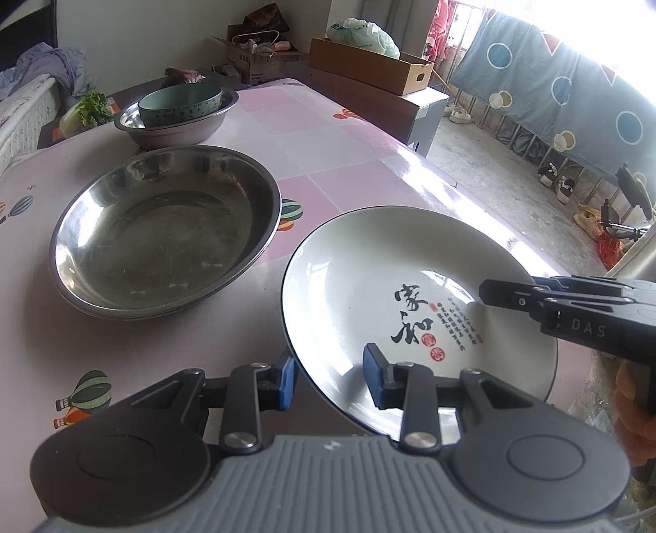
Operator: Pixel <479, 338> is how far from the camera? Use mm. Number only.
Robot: 189
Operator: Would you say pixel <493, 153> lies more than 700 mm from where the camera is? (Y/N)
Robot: Y
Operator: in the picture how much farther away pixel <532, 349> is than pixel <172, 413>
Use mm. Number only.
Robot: 96
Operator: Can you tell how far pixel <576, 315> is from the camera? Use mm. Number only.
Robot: 122
